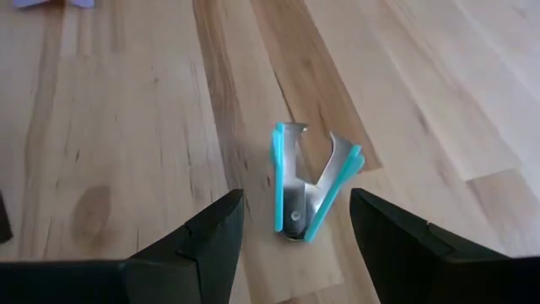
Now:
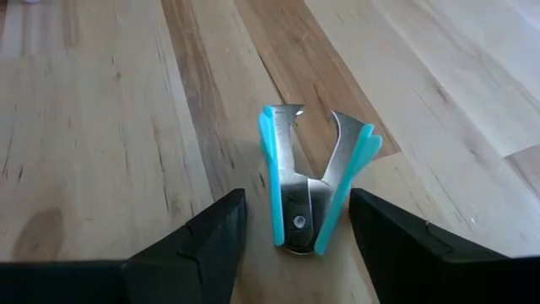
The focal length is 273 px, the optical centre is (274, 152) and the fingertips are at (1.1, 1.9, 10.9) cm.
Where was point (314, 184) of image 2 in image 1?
[309, 188]
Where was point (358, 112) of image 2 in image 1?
[351, 132]
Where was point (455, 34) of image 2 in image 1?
[444, 72]
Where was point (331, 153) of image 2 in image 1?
[325, 165]
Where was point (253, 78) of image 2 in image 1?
[268, 93]
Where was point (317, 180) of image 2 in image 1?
[312, 185]
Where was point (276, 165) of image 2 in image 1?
[281, 171]
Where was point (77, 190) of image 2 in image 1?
[121, 173]
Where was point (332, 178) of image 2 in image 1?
[324, 185]
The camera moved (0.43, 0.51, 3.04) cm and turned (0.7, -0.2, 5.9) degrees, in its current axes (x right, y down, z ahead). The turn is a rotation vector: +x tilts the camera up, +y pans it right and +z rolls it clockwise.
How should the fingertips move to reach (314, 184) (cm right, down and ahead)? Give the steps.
Same point in image 1: (309, 188)
Lens distortion: small
Without the rotation = (309, 188) rotated by (-0.7, 0.2, -5.9) degrees = (314, 188)
Shift in y = 188 - 184 = 4 px, too small to triangulate
Depth by eye ≈ 11.2 cm
Right of the camera = (x - centre x) · depth / focal length = (314 - 274) · 11.2 / 273 = 1.6 cm
Down from the camera = (y - centre y) · depth / focal length = (184 - 152) · 11.2 / 273 = 1.3 cm
From the fingertips = (right, down, depth) - fingertips = (1.6, 1.3, 11.2) - (1.1, 1.9, 10.9) = (0.5, -0.6, 0.3) cm
Between the fingers? yes
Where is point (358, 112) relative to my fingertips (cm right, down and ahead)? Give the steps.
Same point in image 1: (351, 132)
Lens distortion: small
Without the rotation = (351, 132) rotated by (-0.7, 0.2, -5.9) degrees = (350, 127)
Shift in y = 127 - 112 = 15 px
Pixels from centre = 127 - 152 = -25 px
Depth = (focal length · move down - pixels from centre · move ahead) / shift = (273 · 0.51 - (-25) · 3.04) / 15 = (139.23 - (-76)) / 15 = 215.23 / 15 = 14.3 cm
Right of the camera = (x - centre x) · depth / focal length = (358 - 274) · 14.3 / 273 = 4.4 cm
Down from the camera = (y - centre y) · depth / focal length = (112 - 152) · 14.3 / 273 = -2.1 cm
From the fingertips = (right, down, depth) - fingertips = (4.4, -2.1, 14.3) - (1.1, 1.9, 10.9) = (3.3, -4.0, 3.4) cm
Between the fingers? no
